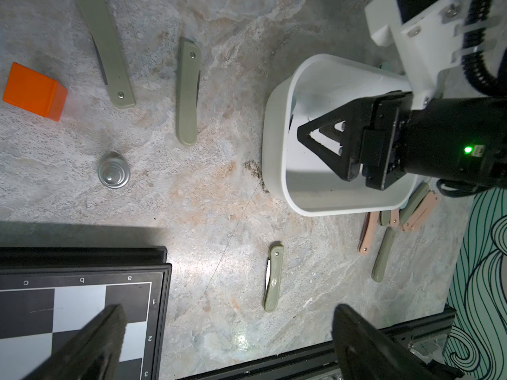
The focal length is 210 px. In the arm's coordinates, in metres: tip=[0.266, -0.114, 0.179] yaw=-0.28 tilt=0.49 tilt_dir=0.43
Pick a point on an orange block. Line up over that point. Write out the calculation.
Orange block: pixel (34, 91)
Spot straight below the gripper: (171, 217)
Error right in the picture: about -0.104 m
Error up in the picture: about 0.113 m
Picture right, in the arm's axes = (cos(yaw), sin(yaw)) = (cos(-0.28), sin(-0.28)) = (0.961, -0.276)
Picture up, in the arm's axes = (-sin(yaw), cos(yaw)) = (0.276, 0.961)
Move = error right * picture right + error up * picture up = -0.104 * (0.961, -0.276) + 0.113 * (0.276, 0.961) = (-0.069, 0.137) m
New position = tip + move = (0.266, -0.114) + (-0.069, 0.137) = (0.197, 0.023) m
Length of the move = sqrt((-0.069)^2 + 0.137^2) = 0.153 m
Lined up already (within 0.02 m)? 0.153 >= 0.02, so no
